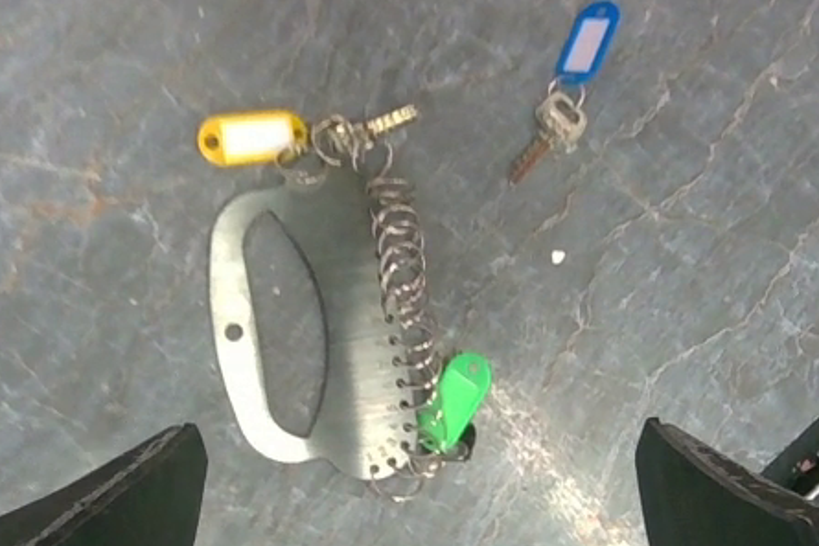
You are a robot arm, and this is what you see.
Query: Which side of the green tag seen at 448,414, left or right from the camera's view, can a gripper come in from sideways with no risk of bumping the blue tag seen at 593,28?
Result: left
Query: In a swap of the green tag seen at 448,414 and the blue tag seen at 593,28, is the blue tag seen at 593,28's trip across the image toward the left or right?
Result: left
